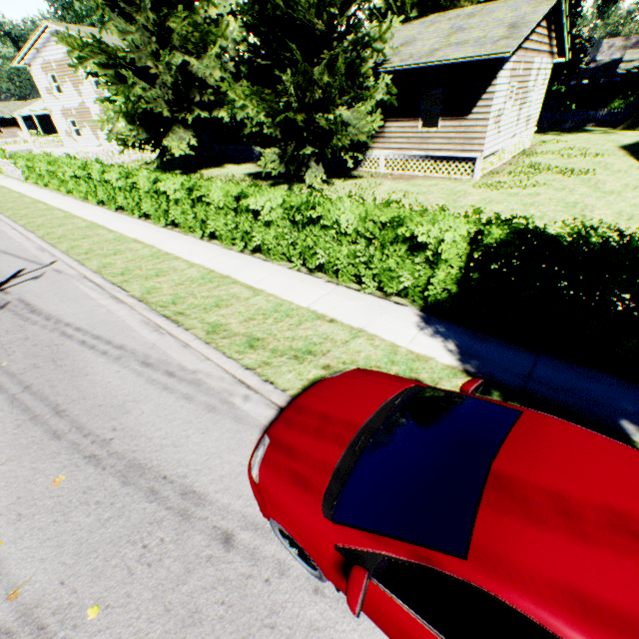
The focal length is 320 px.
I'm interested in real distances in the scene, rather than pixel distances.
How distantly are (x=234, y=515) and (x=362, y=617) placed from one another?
5.10ft

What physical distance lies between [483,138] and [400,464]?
52.0 feet

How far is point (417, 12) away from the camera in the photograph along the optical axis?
17.0m

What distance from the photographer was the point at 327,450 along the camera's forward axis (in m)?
2.85

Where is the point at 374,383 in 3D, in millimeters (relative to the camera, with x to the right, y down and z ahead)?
(605, 703, 3486)

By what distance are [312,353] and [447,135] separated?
1424 cm

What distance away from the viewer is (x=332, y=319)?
6184 mm

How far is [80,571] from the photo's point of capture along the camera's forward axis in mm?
3141

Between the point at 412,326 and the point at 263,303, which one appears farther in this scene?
the point at 263,303

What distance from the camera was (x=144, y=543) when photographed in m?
3.31

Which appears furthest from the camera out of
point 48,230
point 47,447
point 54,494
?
point 48,230

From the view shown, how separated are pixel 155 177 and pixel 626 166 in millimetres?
20461

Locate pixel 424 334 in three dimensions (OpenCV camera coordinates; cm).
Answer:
(185, 27, 562)

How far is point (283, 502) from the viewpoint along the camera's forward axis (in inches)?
104

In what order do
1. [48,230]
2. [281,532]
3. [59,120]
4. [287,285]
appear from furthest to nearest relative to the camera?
[59,120]
[48,230]
[287,285]
[281,532]

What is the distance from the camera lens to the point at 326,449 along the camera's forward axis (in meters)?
2.86

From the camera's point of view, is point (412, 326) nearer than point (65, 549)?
No

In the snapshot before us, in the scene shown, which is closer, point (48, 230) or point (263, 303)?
point (263, 303)

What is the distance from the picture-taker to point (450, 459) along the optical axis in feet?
7.58

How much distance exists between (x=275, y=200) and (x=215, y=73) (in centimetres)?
1476

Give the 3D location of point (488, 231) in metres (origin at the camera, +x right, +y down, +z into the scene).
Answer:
(2.58, -1.35, 4.87)

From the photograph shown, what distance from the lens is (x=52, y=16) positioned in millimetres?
76750

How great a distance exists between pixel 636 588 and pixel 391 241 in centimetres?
532
